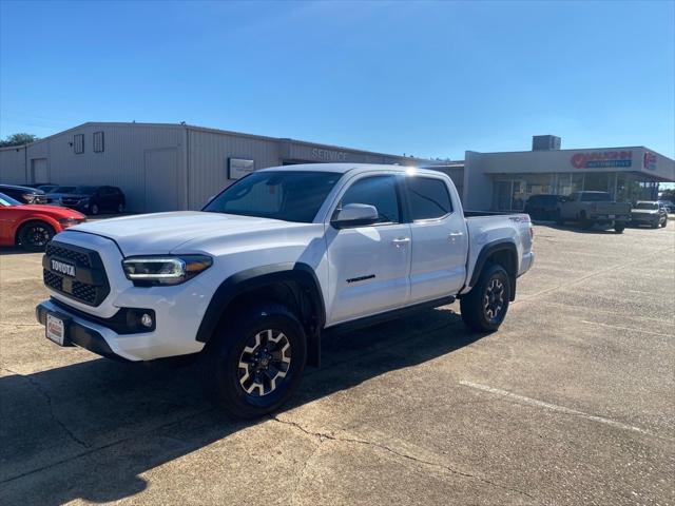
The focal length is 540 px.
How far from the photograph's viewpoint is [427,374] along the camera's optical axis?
16.5ft

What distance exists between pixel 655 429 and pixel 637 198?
46.2 metres

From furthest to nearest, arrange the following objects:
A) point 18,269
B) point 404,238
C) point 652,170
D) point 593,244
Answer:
point 652,170, point 593,244, point 18,269, point 404,238

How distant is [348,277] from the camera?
14.8 feet

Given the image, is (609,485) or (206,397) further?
(206,397)

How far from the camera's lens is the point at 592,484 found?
10.6ft

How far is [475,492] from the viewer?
3111 millimetres

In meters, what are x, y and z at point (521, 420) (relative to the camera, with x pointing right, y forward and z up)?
(1.41, 4.10, -1.28)

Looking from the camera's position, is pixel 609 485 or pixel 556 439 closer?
pixel 609 485

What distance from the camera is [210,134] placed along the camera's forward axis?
26.1 m

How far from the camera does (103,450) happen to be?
3482 millimetres

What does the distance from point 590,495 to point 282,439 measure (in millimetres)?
1943

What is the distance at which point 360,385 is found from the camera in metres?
4.71

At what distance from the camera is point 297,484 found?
3148 mm

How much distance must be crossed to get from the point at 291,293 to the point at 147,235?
1.22m

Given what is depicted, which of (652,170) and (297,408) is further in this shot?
(652,170)

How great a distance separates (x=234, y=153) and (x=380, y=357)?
23.5 metres

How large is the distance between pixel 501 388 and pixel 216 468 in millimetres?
2634

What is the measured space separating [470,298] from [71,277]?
425cm

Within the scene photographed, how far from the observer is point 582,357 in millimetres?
5730

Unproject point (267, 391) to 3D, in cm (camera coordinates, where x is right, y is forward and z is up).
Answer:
(-53, 405, -105)

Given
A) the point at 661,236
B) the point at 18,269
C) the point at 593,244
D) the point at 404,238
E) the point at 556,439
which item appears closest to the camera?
the point at 556,439

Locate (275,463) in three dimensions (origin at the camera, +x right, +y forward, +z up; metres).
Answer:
(-0.39, 3.38, -1.33)
